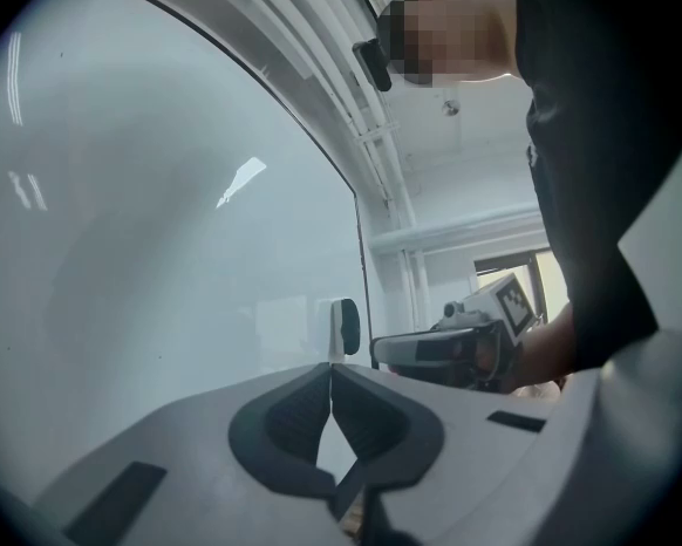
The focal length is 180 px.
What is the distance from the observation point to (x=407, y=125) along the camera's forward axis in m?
1.814

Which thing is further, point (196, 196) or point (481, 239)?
point (481, 239)

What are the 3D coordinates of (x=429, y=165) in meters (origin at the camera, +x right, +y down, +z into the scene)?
(1.290, -1.551, 2.212)

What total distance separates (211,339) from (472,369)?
0.890ft

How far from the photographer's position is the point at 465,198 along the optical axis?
194.4cm

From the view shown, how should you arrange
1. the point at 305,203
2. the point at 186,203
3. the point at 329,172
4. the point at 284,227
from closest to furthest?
the point at 186,203, the point at 284,227, the point at 305,203, the point at 329,172

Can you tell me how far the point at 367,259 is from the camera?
186.6cm

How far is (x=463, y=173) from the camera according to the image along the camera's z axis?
6.609 feet

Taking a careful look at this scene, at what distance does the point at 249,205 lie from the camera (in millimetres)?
221

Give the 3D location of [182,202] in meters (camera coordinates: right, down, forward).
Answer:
(-0.164, -0.076, 0.138)

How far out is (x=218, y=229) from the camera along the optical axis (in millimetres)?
175

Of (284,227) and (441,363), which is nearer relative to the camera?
(441,363)

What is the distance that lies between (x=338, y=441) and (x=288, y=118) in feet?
2.529

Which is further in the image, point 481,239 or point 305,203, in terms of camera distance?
point 481,239

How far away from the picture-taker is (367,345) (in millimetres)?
508

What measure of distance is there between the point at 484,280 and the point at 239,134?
254.0cm

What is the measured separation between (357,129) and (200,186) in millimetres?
1710

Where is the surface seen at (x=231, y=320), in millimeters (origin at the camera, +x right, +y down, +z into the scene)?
(-120, 52, 171)

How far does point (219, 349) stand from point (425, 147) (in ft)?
9.854

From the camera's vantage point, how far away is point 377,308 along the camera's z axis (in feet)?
6.256

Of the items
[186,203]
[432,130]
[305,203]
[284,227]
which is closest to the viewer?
[186,203]

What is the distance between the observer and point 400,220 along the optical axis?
7.013ft

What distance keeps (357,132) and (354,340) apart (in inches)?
69.10
